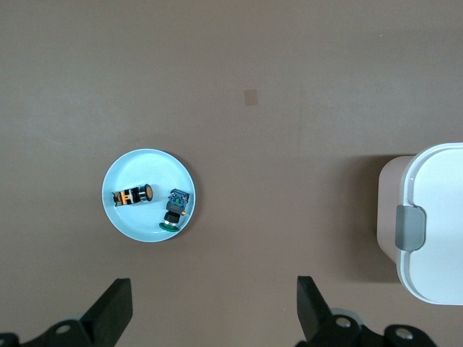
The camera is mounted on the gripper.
Operator: Whether the blue plate at (139,168) is to the gripper's right. Reply YES or NO.
Robot: NO.
Operator: Give me the depth of the blue plate at (139,168). (Unit: cm) Reply in plain English.
Robot: The depth of the blue plate at (139,168) is 55.9 cm.
